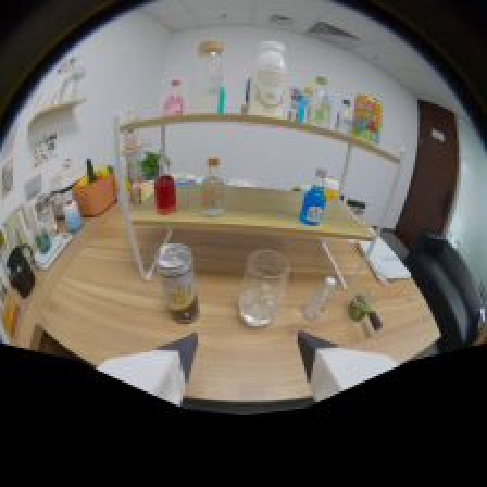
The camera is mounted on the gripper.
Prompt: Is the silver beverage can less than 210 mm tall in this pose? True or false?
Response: true

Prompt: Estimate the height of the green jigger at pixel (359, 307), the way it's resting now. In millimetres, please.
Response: 51 mm

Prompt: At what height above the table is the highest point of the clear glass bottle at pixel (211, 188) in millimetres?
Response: 254 mm

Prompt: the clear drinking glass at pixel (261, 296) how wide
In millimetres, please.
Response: 56 mm

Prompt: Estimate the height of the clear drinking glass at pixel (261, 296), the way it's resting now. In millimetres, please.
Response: 135 mm

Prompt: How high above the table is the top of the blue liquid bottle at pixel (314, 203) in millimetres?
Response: 252 mm

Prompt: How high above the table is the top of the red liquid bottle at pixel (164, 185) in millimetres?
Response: 247 mm

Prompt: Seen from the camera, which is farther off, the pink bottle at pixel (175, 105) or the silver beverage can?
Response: the pink bottle

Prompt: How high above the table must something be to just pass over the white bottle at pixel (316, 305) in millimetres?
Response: 99 mm

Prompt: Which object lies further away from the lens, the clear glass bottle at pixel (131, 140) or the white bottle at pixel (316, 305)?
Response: the clear glass bottle

